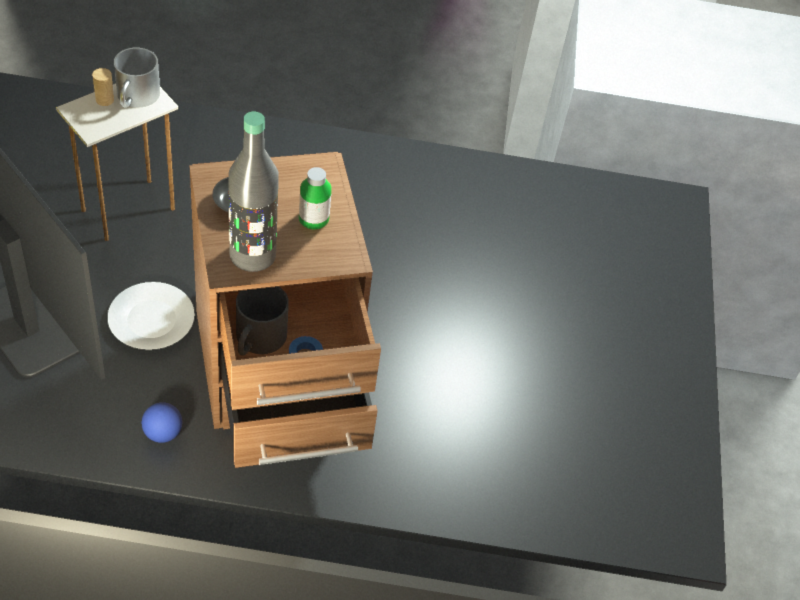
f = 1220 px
Q1. Find the depth of the spot at (768, 169).
A1. Roughly 287 cm from the viewpoint.

Q2. The bottle near (315, 199) vs the plate near (151, 315), which is nearer the lens?
A2. The bottle is closest.

Q3. What is the distance between the camera and the mug near (261, 309)?
A3. The camera is 208 cm from the mug near (261, 309).

